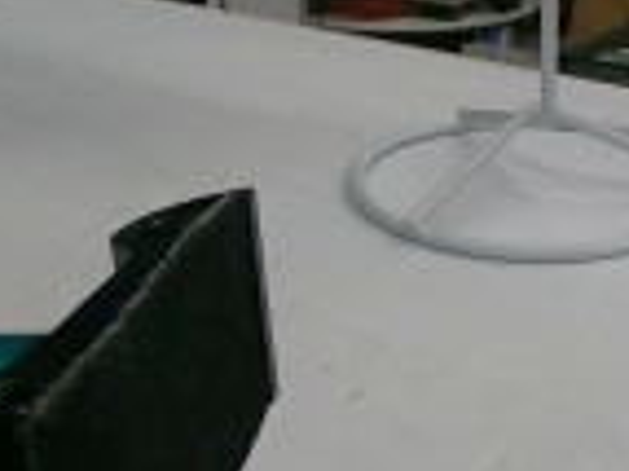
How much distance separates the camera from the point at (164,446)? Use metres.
Roughly 0.081 m
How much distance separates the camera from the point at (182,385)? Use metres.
Roughly 0.084 m
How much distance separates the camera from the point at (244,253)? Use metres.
Roughly 0.096 m
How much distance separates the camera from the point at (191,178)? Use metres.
Roughly 0.378 m
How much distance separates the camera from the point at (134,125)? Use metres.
Roughly 0.439 m
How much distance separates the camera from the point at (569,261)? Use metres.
Roughly 0.292 m
